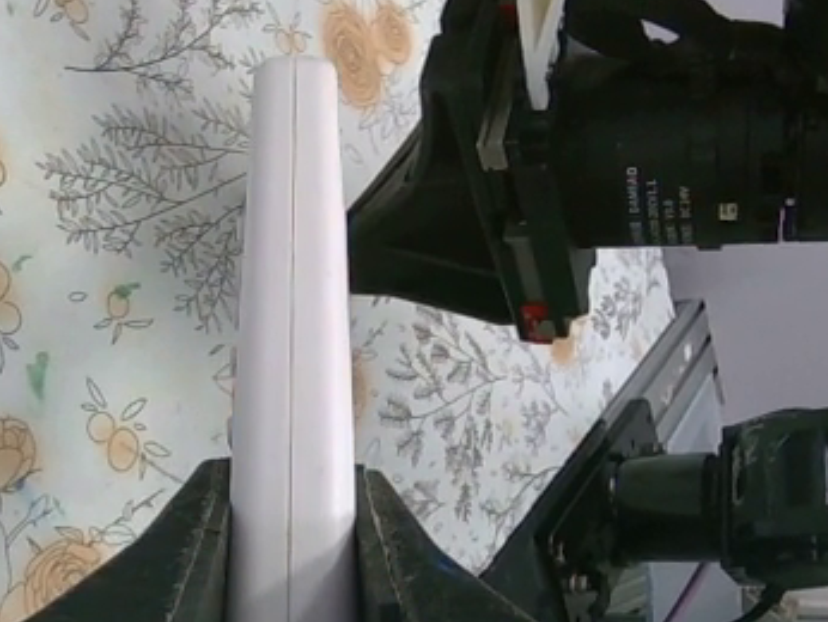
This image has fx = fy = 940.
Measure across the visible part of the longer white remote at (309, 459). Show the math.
Real size ≈ 1.5 cm
Edge pixels: (233, 459), (352, 459)
Apparent size = 352 - 233 = 119 px
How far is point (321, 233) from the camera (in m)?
0.145
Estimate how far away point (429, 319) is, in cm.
41.9
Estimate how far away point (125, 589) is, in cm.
9.2
